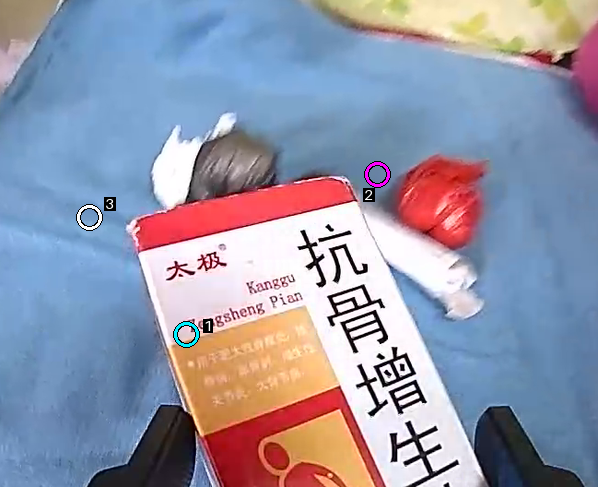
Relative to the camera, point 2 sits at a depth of 46.7 centimetres.
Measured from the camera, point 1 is 9.5 centimetres away.
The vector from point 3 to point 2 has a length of 23.3 centimetres.
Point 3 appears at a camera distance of 39.2 centimetres.
